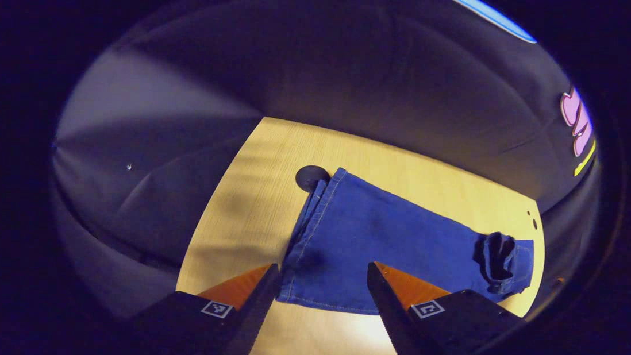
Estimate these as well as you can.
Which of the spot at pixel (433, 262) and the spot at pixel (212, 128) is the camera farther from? the spot at pixel (212, 128)
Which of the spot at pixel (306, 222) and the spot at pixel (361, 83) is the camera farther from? the spot at pixel (306, 222)
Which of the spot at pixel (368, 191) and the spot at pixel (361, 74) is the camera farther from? the spot at pixel (368, 191)
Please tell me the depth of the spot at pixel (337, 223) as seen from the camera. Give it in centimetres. ~26.2 cm
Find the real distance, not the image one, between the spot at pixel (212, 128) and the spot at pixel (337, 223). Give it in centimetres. ~32.0 cm
